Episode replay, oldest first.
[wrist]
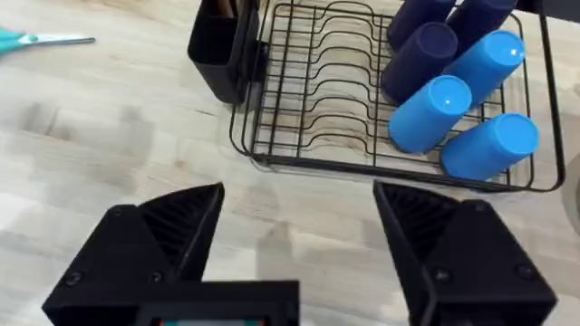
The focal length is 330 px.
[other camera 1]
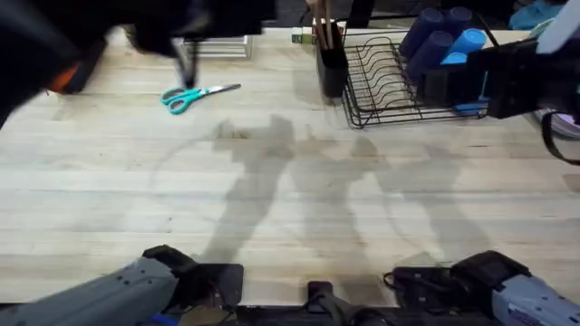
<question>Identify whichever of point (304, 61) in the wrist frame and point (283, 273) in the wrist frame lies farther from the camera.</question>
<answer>Point (304, 61) in the wrist frame</answer>
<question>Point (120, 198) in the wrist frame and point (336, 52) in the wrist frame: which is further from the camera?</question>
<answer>Point (336, 52) in the wrist frame</answer>
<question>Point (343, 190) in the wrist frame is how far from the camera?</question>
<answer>Approx. 47.1cm</answer>
